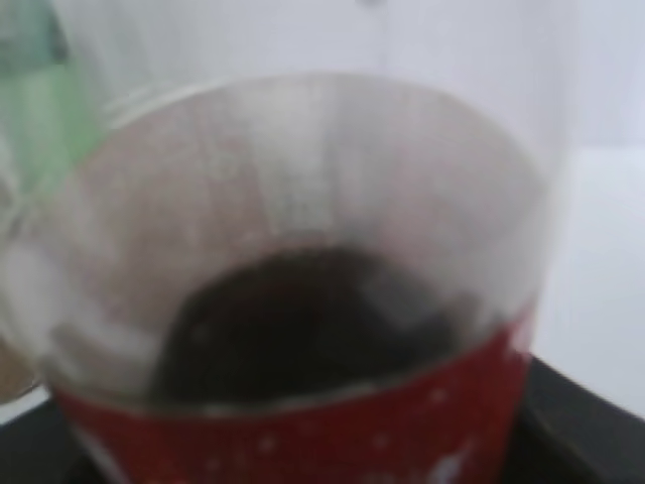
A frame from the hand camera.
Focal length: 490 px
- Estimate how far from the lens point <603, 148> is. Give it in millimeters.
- approx. 364mm
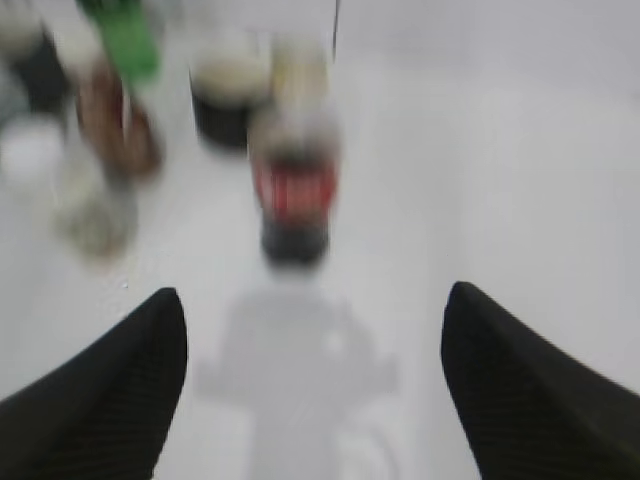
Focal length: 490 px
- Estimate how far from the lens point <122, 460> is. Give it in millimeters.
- approx. 87mm
